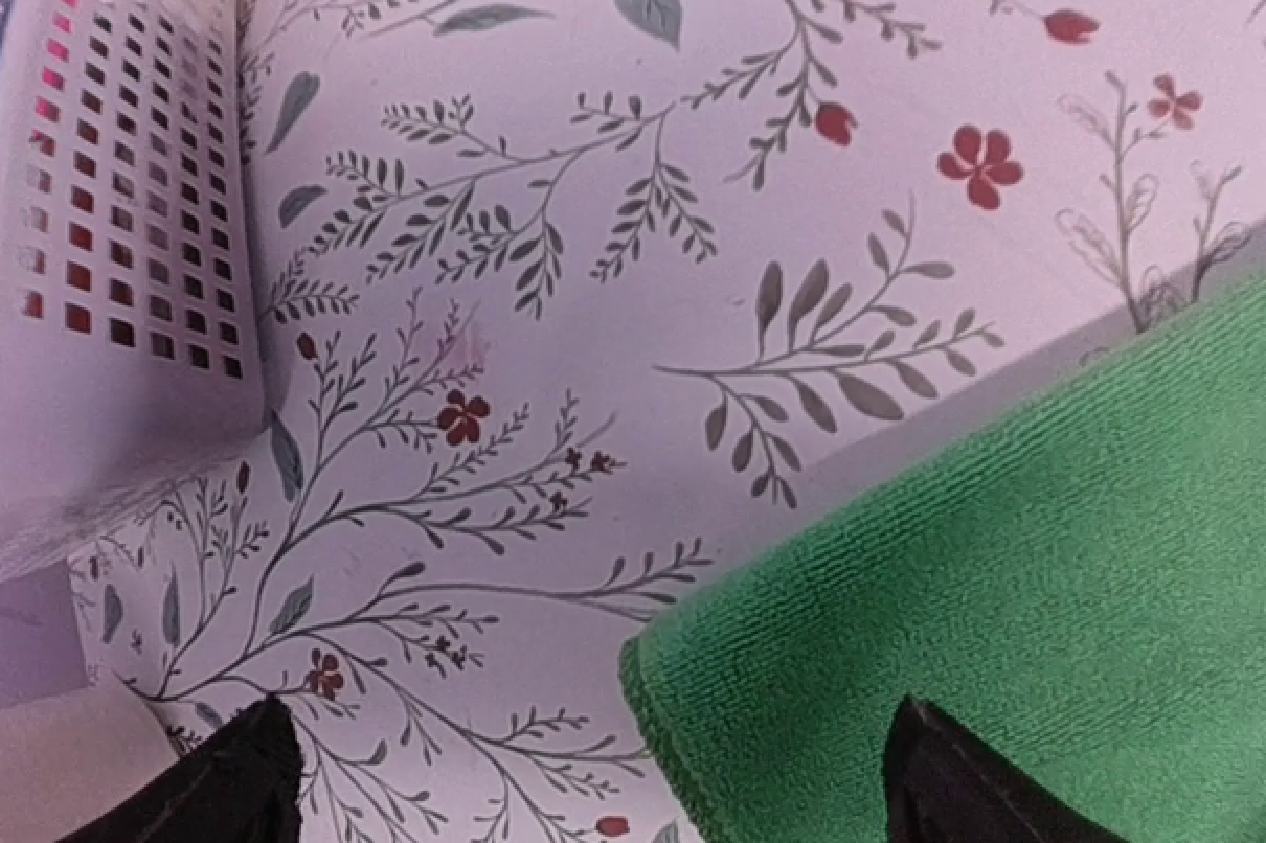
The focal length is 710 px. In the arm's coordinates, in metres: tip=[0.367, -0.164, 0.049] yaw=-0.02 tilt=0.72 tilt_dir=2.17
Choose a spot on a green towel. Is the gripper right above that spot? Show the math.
Green towel: at (1053, 582)
Spot straight below the gripper: (664, 698)
Offset right in the image ≈ 0.067 m
Offset up in the image ≈ 0.018 m
Image right, in the arm's axes = (cos(yaw), sin(yaw)) = (cos(-0.02), sin(-0.02)) = (1.000, -0.020)
Image up, in the arm's axes = (-sin(yaw), cos(yaw)) = (0.020, 1.000)
Move = offset right × image right + offset up × image up = 0.067 × (1.000, -0.020) + 0.018 × (0.020, 1.000) = (0.067, 0.017) m
Target = tip + move = (0.367, -0.164) + (0.067, 0.017) = (0.434, -0.147) m
Distance to move = √(0.067² + 0.017²) = 0.069 m
Lined up (within 0.02 m)? 0.069 ≥ 0.02, so no
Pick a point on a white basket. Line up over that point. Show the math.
White basket: at (105, 373)
Spot straight below the gripper: (664, 698)
Offset right in the image ≈ -0.112 m
Offset up in the image ≈ 0.060 m
Image right, in the arm's axes = (cos(yaw), sin(yaw)) = (cos(-0.02), sin(-0.02)) = (1.000, -0.020)
Image up, in the arm's axes = (-sin(yaw), cos(yaw)) = (0.020, 1.000)
Move = offset right × image right + offset up × image up = -0.112 × (1.000, -0.020) + 0.060 × (0.020, 1.000) = (-0.111, 0.062) m
Target = tip + move = (0.367, -0.164) + (-0.111, 0.062) = (0.256, -0.102) m
Distance to move = √((-0.111)² + 0.062²) = 0.127 m
Lined up before the move (within 0.02 m)? 0.127 ≥ 0.02, so no
